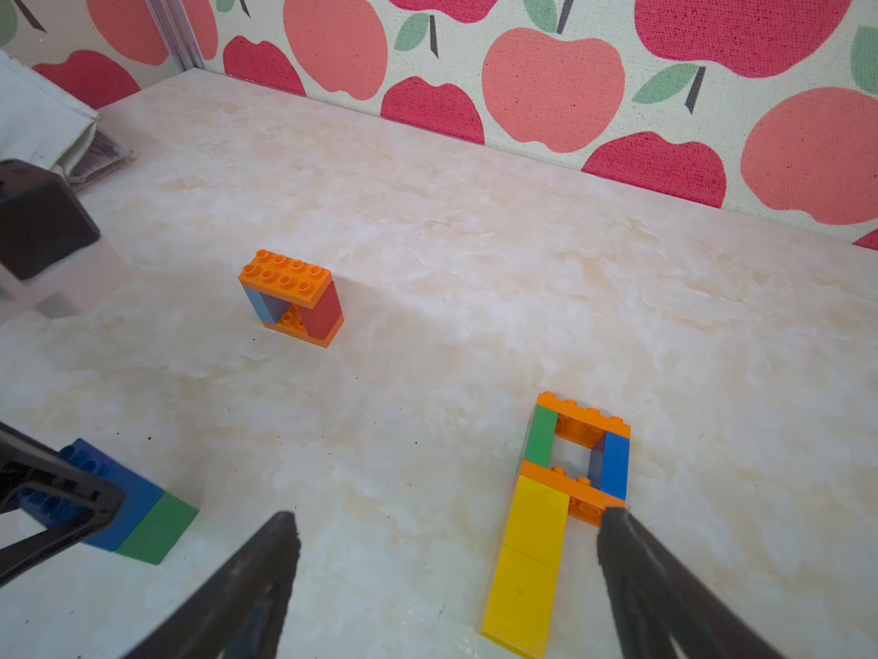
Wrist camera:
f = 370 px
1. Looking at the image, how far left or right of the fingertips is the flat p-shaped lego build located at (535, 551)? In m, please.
Right by 0.050 metres
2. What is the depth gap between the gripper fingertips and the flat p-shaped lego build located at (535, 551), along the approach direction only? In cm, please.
7.1 centimetres
